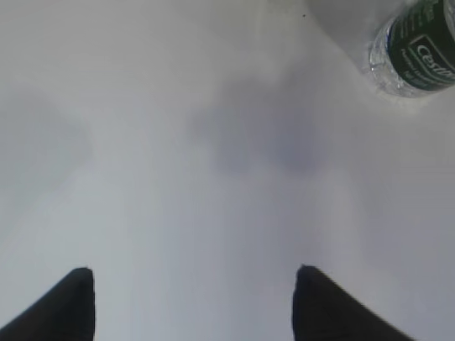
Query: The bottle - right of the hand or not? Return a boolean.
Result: true
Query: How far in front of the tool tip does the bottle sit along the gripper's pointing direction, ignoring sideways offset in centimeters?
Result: 16.0
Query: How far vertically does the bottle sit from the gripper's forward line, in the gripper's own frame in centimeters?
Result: 6.1 up
